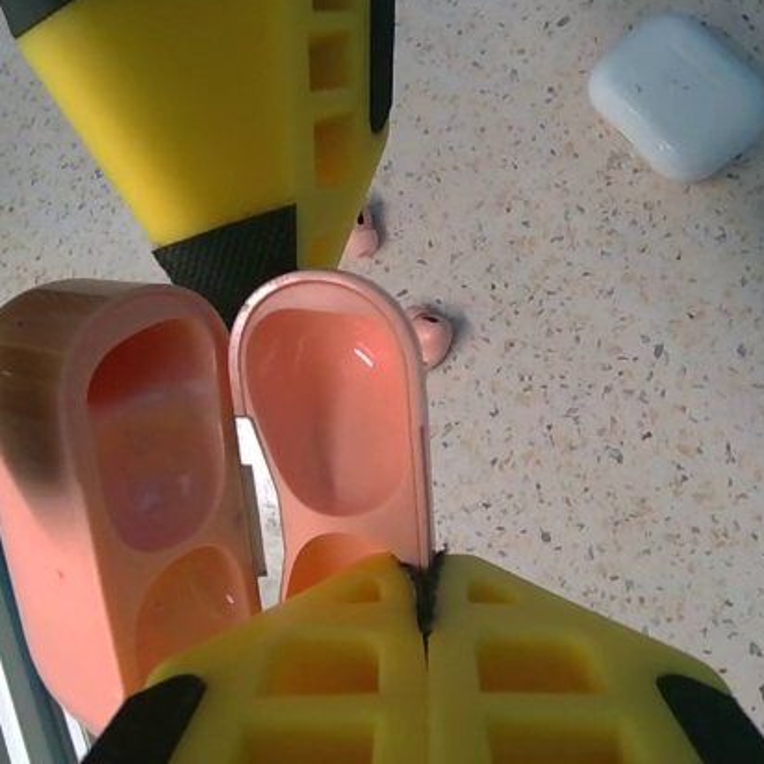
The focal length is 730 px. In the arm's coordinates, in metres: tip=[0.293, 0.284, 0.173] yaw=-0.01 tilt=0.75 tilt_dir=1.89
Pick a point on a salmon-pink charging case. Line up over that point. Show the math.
Salmon-pink charging case: at (108, 384)
Spot straight below the gripper: (565, 539)
Error right in the image: about -0.025 m
Error up in the image: about 0.024 m
Image right, in the arm's axes = (cos(yaw), sin(yaw)) = (cos(-0.01), sin(-0.01)) = (1.000, -0.010)
Image up, in the arm's axes = (-sin(yaw), cos(yaw)) = (0.010, 1.000)
Move = error right * image right + error up * image up = -0.025 * (1.000, -0.010) + 0.024 * (0.010, 1.000) = (-0.025, 0.024) m
Target = tip + move = (0.293, 0.284) + (-0.025, 0.024) = (0.268, 0.308) m
Distance to move = sqrt((-0.025)^2 + 0.024^2) = 0.035 m
Lined up to begin with (within 0.02 m)? 0.035 >= 0.02, so no
